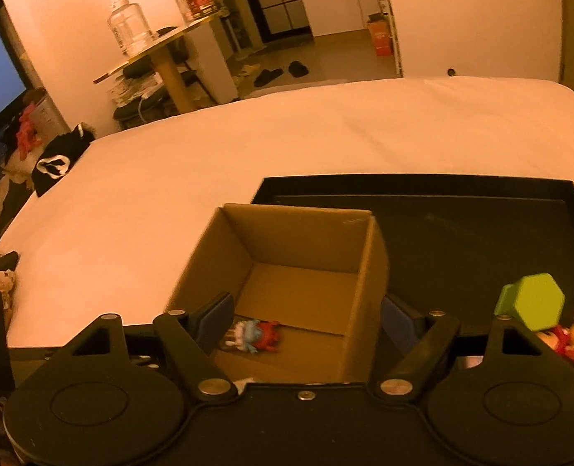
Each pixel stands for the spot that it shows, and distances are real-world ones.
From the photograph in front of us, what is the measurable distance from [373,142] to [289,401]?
46.9cm

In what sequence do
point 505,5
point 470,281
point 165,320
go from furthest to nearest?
point 505,5 → point 470,281 → point 165,320

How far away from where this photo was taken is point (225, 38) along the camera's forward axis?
266.4 centimetres

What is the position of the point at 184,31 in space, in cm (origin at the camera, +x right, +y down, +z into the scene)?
(-32.0, -60.5, 76.1)

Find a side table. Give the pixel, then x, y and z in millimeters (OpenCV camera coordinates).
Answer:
(161, 53), at (-472, -650, 936)

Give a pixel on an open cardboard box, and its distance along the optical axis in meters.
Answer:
(363,277), 0.205 meters

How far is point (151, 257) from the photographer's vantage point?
1.483ft

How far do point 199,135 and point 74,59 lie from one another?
54.25 inches

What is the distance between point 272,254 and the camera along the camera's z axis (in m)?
0.33

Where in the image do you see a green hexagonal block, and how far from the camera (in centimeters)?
(533, 300), 18.5 centimeters

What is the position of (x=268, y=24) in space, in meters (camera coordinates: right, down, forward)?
(-0.232, -2.211, 2.765)

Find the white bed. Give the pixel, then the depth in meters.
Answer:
(173, 182), 0.579 meters

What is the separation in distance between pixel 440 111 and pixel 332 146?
0.682 feet

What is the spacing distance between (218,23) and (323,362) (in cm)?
320.2

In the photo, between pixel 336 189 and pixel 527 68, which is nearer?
pixel 336 189

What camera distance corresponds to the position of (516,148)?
356mm

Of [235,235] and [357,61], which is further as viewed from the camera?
[357,61]

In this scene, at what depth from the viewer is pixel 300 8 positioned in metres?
2.52

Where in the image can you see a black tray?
[484, 248]

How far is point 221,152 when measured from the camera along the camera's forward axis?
1.937 ft

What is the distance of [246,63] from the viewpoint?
8.242 ft

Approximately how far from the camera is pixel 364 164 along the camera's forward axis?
436mm
